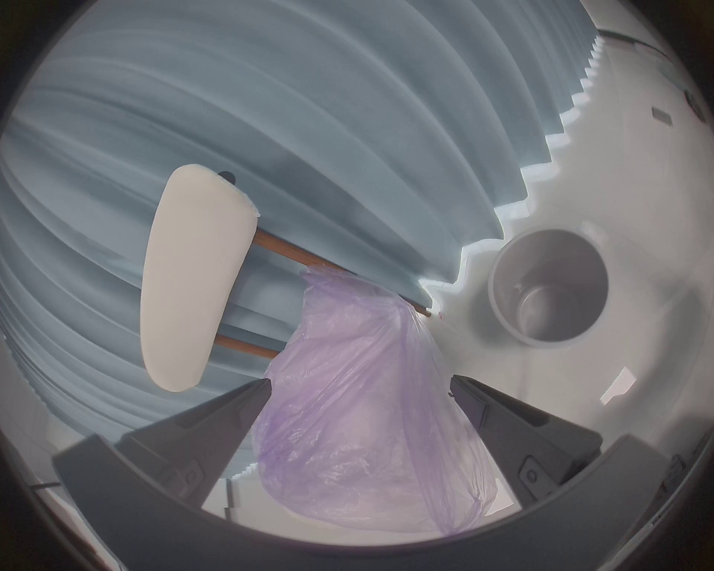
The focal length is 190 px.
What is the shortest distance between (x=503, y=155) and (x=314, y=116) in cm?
41.7

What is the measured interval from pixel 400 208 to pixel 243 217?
1.080ft

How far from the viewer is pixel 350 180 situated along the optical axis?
340mm

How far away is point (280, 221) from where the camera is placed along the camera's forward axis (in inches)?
13.79

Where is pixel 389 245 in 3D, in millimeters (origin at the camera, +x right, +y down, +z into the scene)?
(80, -100, 462)

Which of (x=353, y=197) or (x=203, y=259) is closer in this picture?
(x=203, y=259)

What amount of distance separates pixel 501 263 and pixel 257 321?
58.7 cm

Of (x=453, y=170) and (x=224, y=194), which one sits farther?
(x=453, y=170)

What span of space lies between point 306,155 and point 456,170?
0.31 meters

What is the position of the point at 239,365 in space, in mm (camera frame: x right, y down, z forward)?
(-347, 236, 490)

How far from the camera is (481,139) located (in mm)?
306

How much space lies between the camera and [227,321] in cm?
43.3

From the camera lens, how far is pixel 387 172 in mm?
382

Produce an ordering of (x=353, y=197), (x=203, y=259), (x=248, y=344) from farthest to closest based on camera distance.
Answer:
(x=248, y=344) > (x=353, y=197) > (x=203, y=259)

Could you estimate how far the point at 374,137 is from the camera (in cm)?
32.5

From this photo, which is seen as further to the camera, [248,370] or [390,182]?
[248,370]

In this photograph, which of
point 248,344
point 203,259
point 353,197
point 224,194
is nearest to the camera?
point 224,194

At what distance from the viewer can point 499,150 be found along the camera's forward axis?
0.31 m

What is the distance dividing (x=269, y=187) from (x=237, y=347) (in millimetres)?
392

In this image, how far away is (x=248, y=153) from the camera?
0.28 metres

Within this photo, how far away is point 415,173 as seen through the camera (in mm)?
387

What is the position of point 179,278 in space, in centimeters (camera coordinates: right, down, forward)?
(-28.8, -1.1, 24.4)

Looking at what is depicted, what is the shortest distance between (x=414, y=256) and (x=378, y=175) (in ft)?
0.72
